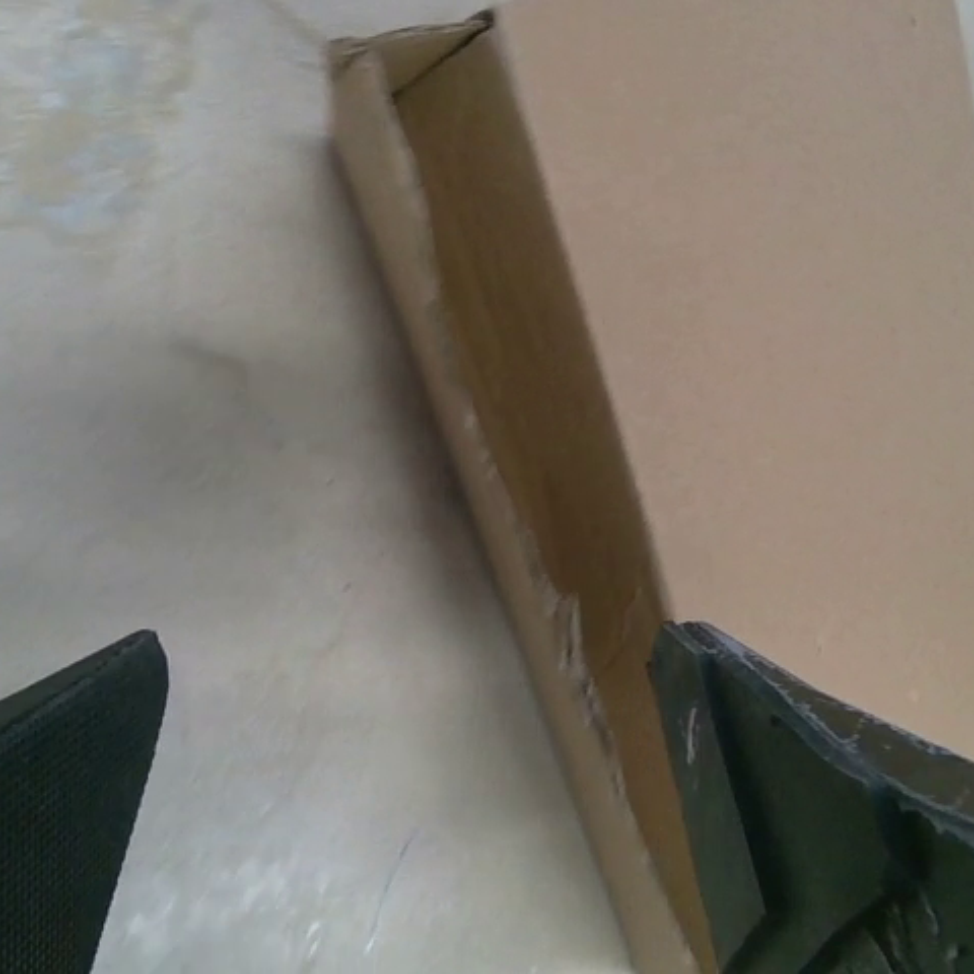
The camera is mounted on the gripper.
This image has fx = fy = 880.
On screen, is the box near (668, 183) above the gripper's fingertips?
yes
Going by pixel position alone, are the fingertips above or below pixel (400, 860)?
above
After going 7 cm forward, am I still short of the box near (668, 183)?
yes
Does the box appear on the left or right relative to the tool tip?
right
